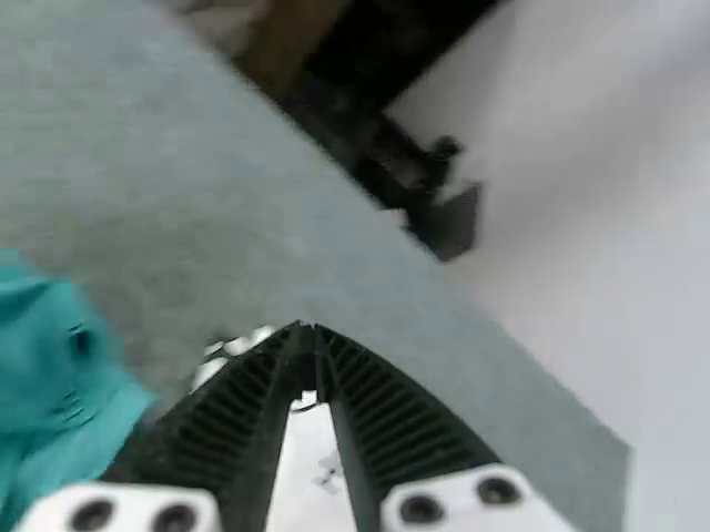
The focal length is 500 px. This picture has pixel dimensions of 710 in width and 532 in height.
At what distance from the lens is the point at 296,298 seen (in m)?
0.39

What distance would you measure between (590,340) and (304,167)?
0.48m

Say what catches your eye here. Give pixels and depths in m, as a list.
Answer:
- teal shirt (50, 399): 0.260 m

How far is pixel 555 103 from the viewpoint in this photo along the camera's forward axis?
1.08 m

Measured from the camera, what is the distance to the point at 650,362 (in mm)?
605

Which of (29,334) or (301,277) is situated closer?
(29,334)

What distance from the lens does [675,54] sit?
865 mm

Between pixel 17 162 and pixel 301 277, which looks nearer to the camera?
pixel 17 162

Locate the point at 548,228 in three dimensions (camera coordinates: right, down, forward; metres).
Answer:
(0.355, -0.054, 0.897)

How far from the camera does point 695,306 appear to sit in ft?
1.96

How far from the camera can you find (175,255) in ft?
1.13

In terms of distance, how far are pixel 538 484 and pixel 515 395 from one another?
0.268ft

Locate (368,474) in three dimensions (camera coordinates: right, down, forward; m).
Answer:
(0.003, 0.036, 0.084)

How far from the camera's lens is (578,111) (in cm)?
100.7

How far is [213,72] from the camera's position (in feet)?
1.41

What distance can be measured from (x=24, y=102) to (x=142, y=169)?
0.08 meters

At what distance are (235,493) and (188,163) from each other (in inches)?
13.09
